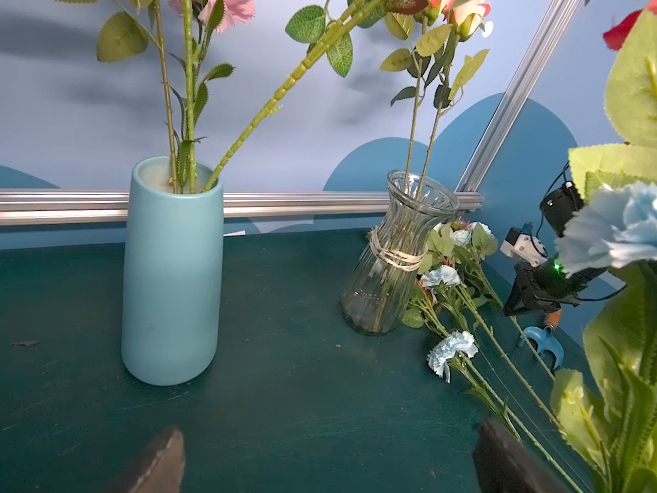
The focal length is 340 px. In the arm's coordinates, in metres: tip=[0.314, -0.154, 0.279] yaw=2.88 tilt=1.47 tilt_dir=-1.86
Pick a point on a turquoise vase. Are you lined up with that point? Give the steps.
Turquoise vase: pixel (170, 272)
Spot straight below the gripper: below the picture
Offset right in the picture ≈ -0.102 m
Offset up in the picture ≈ 0.172 m
Picture right, in the arm's axes = (cos(yaw), sin(yaw)) = (cos(2.88), sin(2.88)) = (-0.966, 0.259)
Picture up, in the arm's axes = (-sin(yaw), cos(yaw)) = (-0.259, -0.966)
Move = offset right × picture right + offset up × picture up = -0.102 × (-0.966, 0.259) + 0.172 × (-0.259, -0.966) = (0.054, -0.193) m
Target = tip + move = (0.314, -0.154) + (0.054, -0.193) = (0.368, -0.347) m
Length of the move = √(0.054² + (-0.193)²) = 0.200 m
Lined up (within 0.02 m)? 0.200 ≥ 0.02, so no
